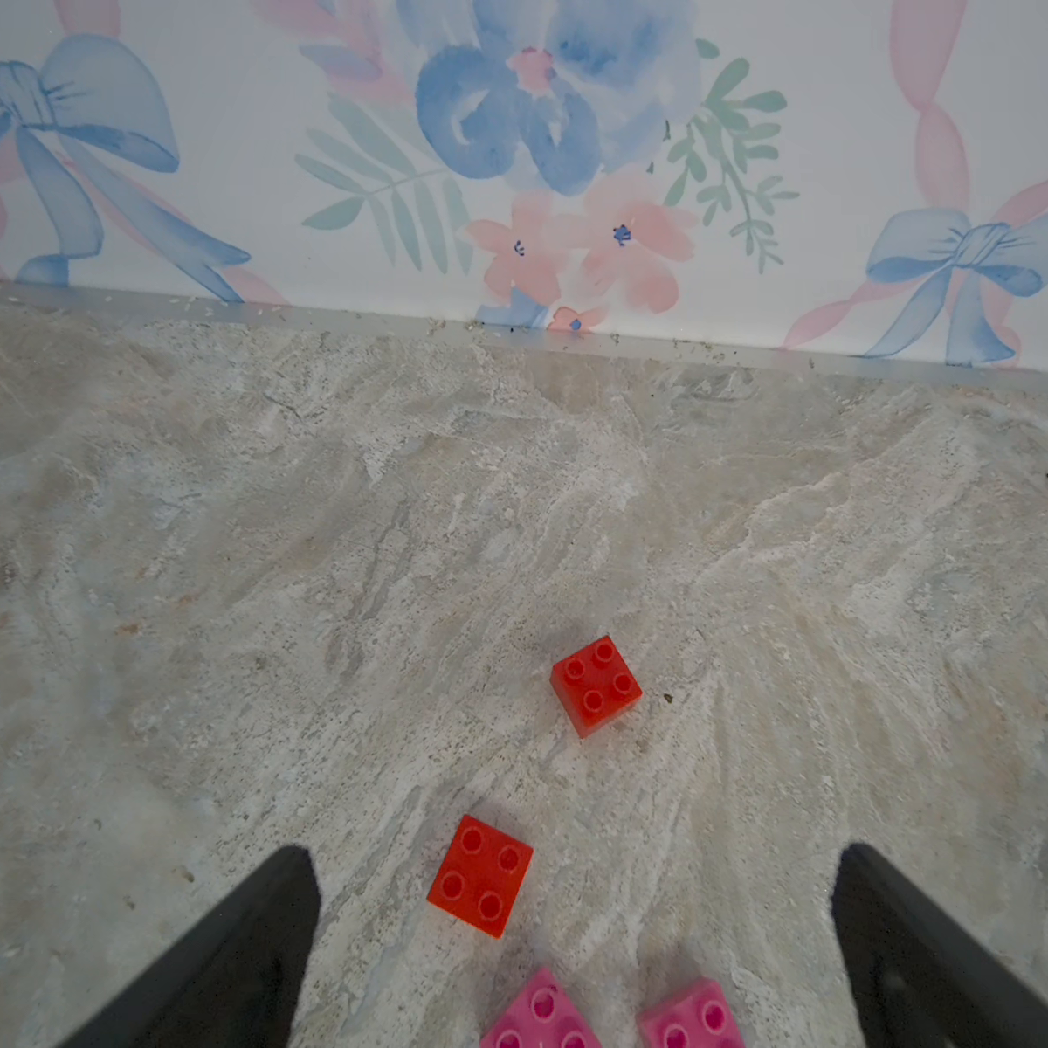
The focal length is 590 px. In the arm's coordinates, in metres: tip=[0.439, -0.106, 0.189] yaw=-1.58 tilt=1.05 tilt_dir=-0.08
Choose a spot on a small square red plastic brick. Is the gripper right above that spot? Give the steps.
Small square red plastic brick: pixel (481, 875)
Spot straight below the gripper: (527, 913)
Error right in the picture: about -0.019 m
Error up in the picture: about 0.011 m
Picture right, in the arm's axes = (cos(yaw), sin(yaw)) = (cos(-1.58), sin(-1.58)) = (-0.009, -1.000)
Picture up, in the arm's axes = (-sin(yaw), cos(yaw)) = (1.000, -0.009)
Move = error right * picture right + error up * picture up = -0.019 * (-0.009, -1.000) + 0.011 * (1.000, -0.009) = (0.011, 0.019) m
New position = tip + move = (0.439, -0.106) + (0.011, 0.019) = (0.450, -0.087) m
Distance to move = sqrt(0.011^2 + 0.019^2) = 0.022 m
Lined up (within 0.02 m)? 0.022 >= 0.02, so no
